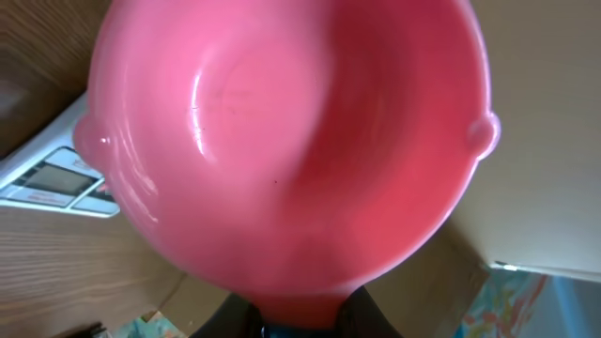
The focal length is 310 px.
Q1. What distance is the scale at column 56, row 178 from the camera at? Use mm.
A1. approx. 231 mm

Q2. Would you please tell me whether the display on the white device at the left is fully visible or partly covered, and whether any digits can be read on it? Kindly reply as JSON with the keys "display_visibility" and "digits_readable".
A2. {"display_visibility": "mostly or fully visible", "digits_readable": false}

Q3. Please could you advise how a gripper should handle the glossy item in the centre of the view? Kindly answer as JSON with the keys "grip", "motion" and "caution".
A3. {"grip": "hold it firmly but gently, without squeezing hard", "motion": "move slowly and keep it steady", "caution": "its smooth, shiny surface may slip, and it should not knock against the device behind it"}

Q4. camera to the point at column 292, row 141 distance pls
Use mm.
A4. approx. 89 mm

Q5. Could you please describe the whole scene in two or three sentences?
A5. A glossy pink, rounded piece with a small knob on each side fills the middle of the view, just beyond the dark gripper at the bottom edge. Behind it on the left, part of a white device with a grey display rests on a brown wood-like surface. Plain beige surfaces take up much of the right side, with bits of colourful patterned material near the lower edges.

